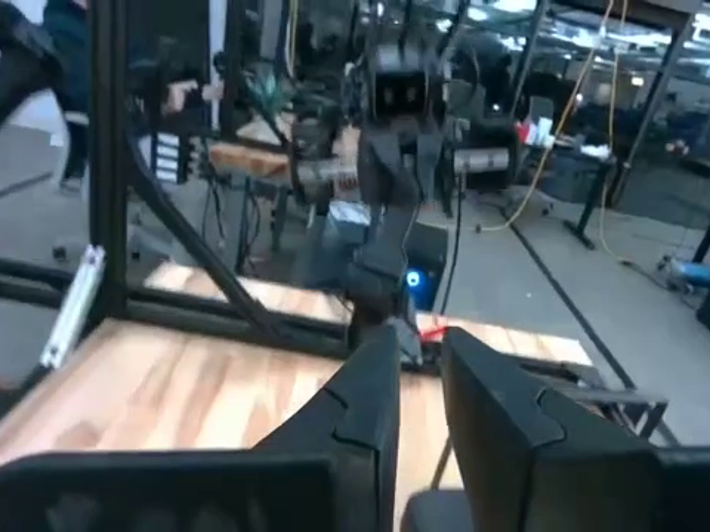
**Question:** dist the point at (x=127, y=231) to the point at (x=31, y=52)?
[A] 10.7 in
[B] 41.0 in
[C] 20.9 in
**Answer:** [A] 10.7 in

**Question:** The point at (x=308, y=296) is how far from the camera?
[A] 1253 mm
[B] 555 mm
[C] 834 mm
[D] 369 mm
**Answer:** [C] 834 mm

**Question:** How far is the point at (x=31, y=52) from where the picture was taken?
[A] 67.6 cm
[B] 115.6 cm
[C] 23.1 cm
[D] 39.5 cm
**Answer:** [A] 67.6 cm

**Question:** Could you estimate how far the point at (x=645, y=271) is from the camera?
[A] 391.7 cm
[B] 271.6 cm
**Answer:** [A] 391.7 cm

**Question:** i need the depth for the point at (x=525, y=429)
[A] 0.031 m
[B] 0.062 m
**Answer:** [B] 0.062 m

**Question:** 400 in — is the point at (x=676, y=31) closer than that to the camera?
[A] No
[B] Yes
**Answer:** [B] Yes

